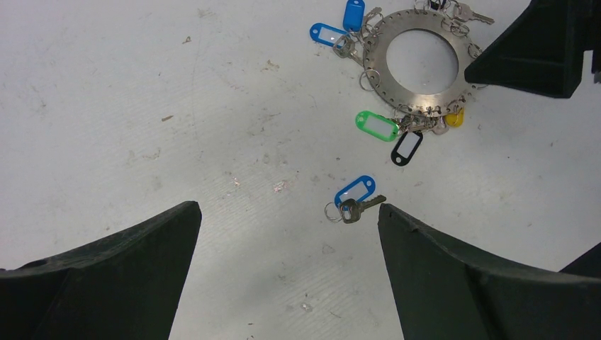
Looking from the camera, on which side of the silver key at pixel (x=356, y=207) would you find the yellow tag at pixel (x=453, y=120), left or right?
right
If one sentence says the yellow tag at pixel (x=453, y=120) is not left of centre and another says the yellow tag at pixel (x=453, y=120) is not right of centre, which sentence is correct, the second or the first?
the first
